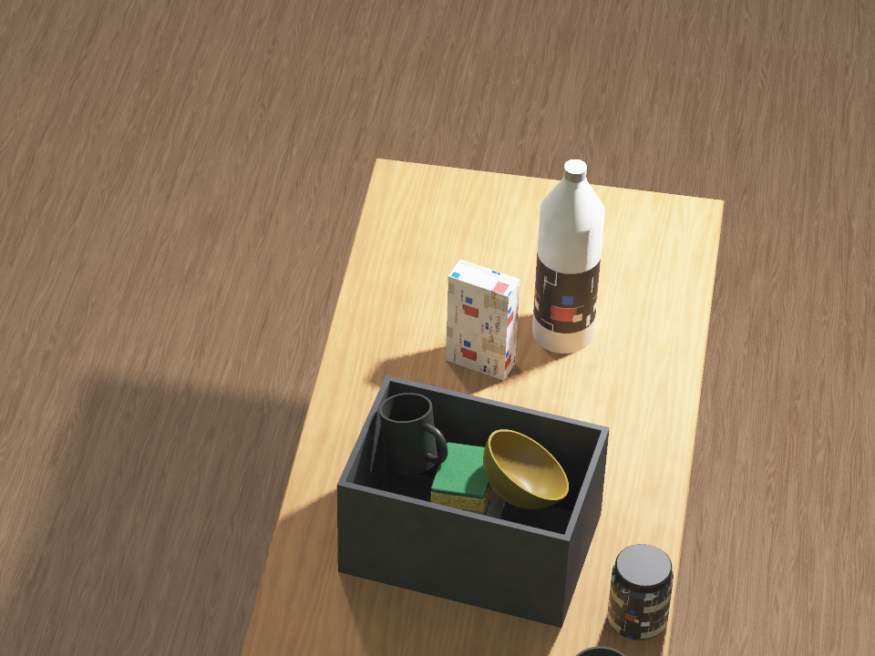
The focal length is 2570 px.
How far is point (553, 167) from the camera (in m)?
5.056
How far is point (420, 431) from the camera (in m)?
3.263
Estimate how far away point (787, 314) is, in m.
4.775
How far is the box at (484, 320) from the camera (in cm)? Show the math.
Physical size: about 9.9 cm
Endpoints: (446, 318), (516, 322)
Apparent size = sqrt((516 - 446)^2 + (322 - 318)^2) = 70 px
Depth = focal length * physical size / apparent size = 2570 * 9.9 / 70 = 363.5 cm
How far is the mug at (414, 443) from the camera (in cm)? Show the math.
Physical size: about 10.5 cm
Endpoints: (408, 392), (418, 473)
Apparent size = sqrt((418 - 408)^2 + (473 - 392)^2) = 82 px
Depth = focal length * physical size / apparent size = 2570 * 10.5 / 82 = 329.1 cm
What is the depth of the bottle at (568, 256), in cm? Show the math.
Physical size: about 8.7 cm
Endpoints: (536, 254), (600, 258)
Apparent size = sqrt((600 - 536)^2 + (258 - 254)^2) = 64 px
Depth = focal length * physical size / apparent size = 2570 * 8.7 / 64 = 349.4 cm
